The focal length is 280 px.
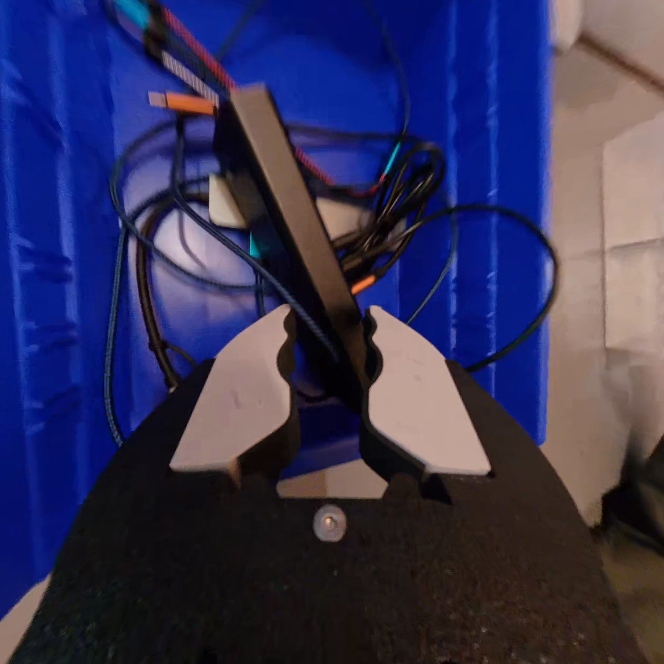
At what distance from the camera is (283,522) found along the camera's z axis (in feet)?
0.161

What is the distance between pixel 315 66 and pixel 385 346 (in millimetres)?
210

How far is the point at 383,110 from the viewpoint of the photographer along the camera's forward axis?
0.215 m

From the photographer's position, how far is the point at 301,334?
0.175 meters

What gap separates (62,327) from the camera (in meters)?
0.095

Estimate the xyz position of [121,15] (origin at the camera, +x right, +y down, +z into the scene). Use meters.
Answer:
(-0.109, -0.163, 0.144)

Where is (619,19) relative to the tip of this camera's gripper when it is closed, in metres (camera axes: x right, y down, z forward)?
(0.376, -0.397, 0.220)

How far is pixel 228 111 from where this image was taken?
0.113 meters

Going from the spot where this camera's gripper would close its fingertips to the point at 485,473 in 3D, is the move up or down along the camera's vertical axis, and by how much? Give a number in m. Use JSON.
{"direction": "down", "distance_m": 0.041}

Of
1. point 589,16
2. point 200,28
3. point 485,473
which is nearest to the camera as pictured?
point 485,473

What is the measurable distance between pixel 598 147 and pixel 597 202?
0.067 meters

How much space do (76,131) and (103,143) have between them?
0.029m

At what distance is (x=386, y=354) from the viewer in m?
0.095

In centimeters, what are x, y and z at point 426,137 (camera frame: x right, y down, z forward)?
(6.7, -13.8, 19.8)

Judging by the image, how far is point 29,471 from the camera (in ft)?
0.261

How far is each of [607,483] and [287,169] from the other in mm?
577

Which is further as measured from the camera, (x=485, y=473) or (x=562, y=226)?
(x=562, y=226)

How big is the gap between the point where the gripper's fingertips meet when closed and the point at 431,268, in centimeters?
9.5

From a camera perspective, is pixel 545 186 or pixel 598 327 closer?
pixel 545 186

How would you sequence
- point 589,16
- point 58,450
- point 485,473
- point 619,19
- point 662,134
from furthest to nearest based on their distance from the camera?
point 619,19, point 589,16, point 662,134, point 58,450, point 485,473

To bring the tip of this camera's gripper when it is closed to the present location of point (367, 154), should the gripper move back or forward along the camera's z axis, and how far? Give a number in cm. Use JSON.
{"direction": "forward", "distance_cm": 6.7}

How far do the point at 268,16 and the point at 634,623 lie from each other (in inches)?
26.10

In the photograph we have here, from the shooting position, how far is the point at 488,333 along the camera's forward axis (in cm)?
16.6

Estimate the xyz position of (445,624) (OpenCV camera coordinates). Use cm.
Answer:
(1.6, 4.1, 3.9)

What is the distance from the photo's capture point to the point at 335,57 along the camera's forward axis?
196 millimetres

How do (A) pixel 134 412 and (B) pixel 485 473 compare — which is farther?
(A) pixel 134 412

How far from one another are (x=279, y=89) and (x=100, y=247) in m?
0.150
